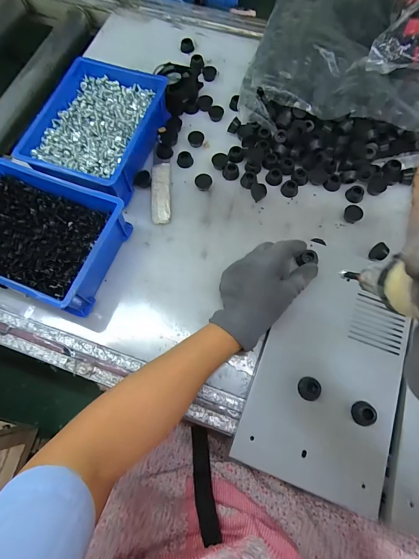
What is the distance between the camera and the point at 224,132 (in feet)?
1.56

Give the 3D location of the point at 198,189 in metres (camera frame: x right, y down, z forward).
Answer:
(-0.016, -0.134, 0.446)

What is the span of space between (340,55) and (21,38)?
65.4 centimetres

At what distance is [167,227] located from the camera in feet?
1.41

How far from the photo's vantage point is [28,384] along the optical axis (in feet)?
3.94

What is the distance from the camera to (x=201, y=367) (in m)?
0.32

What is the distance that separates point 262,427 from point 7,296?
35.8cm

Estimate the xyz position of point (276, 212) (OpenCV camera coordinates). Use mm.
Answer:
(96, -95, 429)

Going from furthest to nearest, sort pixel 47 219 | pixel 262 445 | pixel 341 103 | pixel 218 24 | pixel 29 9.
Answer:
pixel 29 9 → pixel 218 24 → pixel 341 103 → pixel 47 219 → pixel 262 445

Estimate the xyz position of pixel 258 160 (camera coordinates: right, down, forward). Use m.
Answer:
(0.073, -0.177, 0.445)

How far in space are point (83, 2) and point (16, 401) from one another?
4.248ft

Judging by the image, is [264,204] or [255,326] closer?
[255,326]

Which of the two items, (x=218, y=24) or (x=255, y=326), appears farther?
(x=218, y=24)

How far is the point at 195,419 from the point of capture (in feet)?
1.12

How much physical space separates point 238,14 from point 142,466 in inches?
30.91

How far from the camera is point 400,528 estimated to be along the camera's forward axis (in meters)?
0.29

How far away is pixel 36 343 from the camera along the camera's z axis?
37.4 centimetres

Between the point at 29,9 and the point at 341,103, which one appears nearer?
the point at 341,103

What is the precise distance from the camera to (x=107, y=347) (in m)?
0.37

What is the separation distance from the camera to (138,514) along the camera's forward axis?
37.0cm

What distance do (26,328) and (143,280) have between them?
15.7 centimetres

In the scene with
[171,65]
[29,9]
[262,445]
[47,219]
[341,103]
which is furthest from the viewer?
[29,9]

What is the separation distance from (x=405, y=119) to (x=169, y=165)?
334 mm
